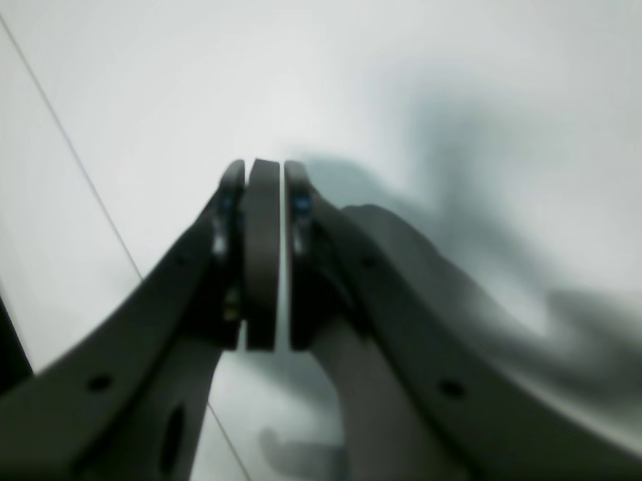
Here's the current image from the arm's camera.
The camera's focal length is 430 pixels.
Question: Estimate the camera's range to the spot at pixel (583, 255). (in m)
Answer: The spot at pixel (583, 255) is at a depth of 0.147 meters.

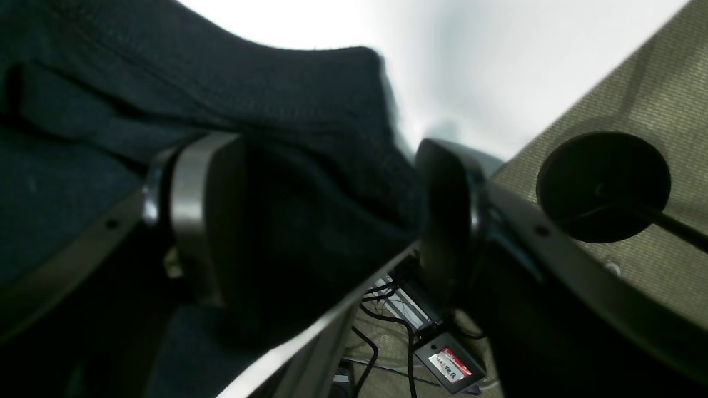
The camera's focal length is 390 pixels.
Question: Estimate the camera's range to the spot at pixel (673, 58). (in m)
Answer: The spot at pixel (673, 58) is at a depth of 0.735 meters.

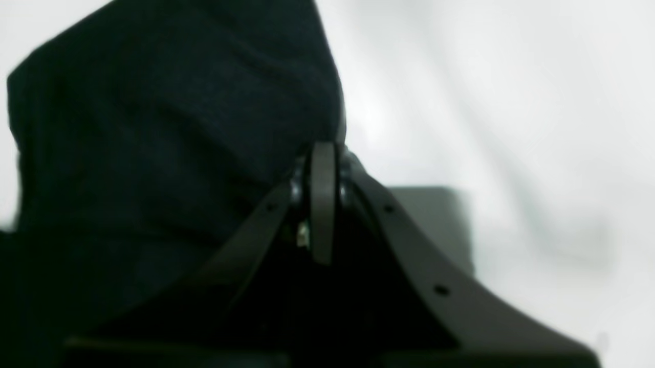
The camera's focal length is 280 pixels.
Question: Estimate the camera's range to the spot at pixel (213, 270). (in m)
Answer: The spot at pixel (213, 270) is at a depth of 0.063 meters.

